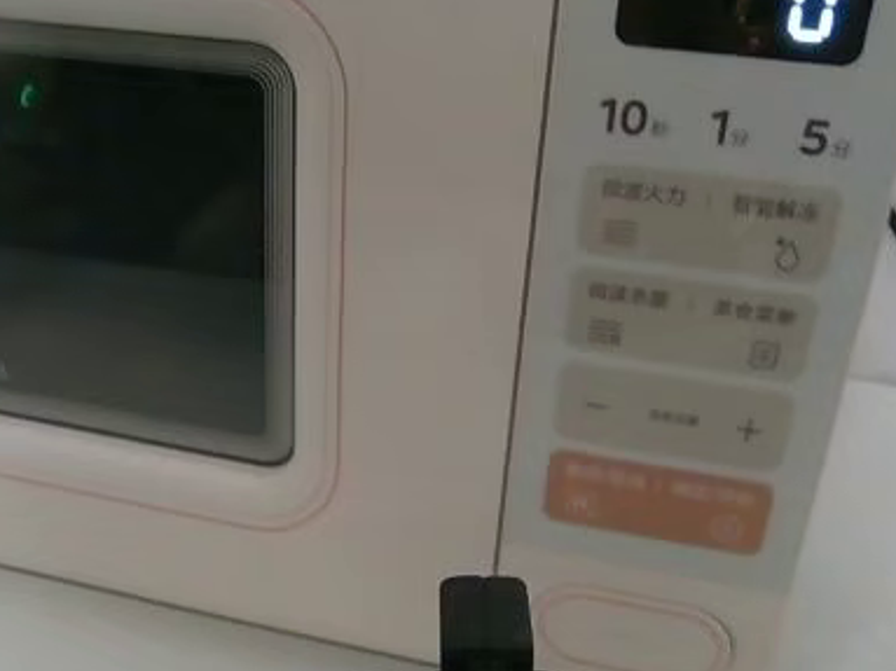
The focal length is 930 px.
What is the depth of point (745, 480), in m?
0.239
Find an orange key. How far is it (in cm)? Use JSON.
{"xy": [660, 499], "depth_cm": 24.6}
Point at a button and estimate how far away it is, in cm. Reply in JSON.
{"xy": [632, 637], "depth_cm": 26.4}
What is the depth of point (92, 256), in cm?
26.9
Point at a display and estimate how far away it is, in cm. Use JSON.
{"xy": [747, 1], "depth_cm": 19.8}
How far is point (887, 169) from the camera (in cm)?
20.4
